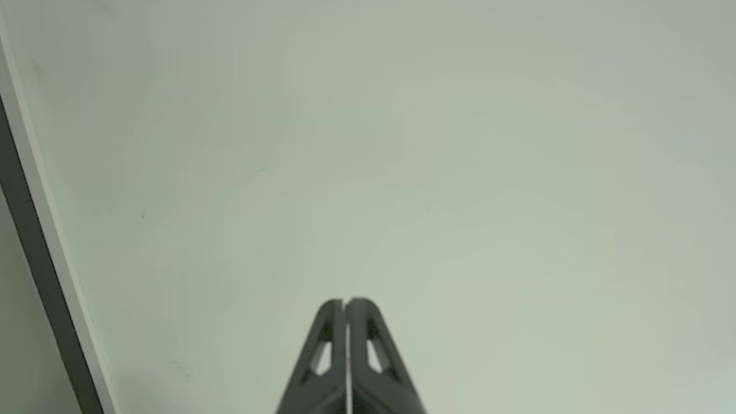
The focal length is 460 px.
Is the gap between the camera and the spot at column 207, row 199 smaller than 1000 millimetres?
Yes
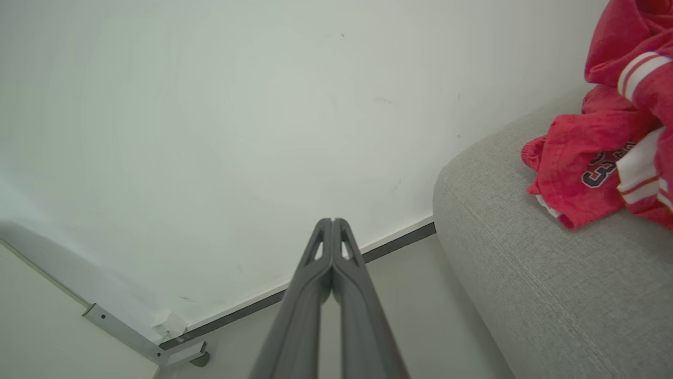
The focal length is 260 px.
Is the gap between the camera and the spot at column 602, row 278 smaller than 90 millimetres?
No
